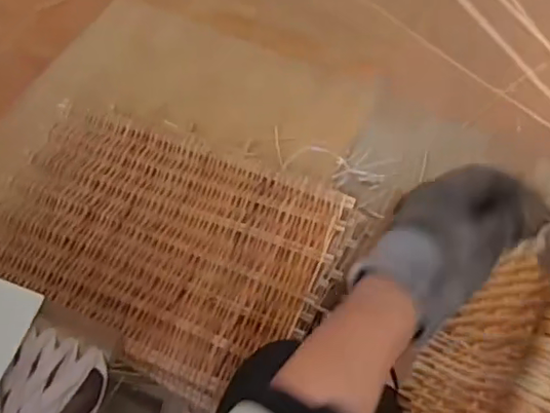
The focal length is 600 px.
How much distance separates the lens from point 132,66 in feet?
3.67

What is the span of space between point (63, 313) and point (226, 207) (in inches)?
14.30

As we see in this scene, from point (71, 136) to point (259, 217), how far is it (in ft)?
1.10

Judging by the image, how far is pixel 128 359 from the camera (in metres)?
0.78

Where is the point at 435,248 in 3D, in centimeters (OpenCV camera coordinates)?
(8.8, 2.3, 33.5)

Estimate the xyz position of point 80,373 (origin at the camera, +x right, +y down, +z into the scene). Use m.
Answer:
(-0.177, 0.152, 0.536)

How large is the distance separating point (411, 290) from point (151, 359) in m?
0.51

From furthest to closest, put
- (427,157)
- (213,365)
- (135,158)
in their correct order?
(427,157), (135,158), (213,365)

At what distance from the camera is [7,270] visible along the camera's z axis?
0.82 m

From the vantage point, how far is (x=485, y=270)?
34.2 centimetres

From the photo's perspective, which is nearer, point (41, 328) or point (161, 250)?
point (41, 328)

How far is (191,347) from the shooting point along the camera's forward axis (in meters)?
0.77

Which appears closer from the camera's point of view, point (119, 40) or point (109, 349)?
point (109, 349)

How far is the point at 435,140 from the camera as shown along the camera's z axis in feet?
3.40

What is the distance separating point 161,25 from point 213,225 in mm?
475

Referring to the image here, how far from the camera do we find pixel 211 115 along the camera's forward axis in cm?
110.7

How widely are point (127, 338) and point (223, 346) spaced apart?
124 mm

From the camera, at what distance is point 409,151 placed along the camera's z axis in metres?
1.02

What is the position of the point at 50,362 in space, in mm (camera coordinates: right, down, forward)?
(-206, 143, 540)

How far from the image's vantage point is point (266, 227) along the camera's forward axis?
2.802ft

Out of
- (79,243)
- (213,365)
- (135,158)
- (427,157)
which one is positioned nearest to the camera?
(213,365)

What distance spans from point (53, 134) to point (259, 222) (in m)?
0.37

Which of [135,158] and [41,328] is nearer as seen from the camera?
[41,328]
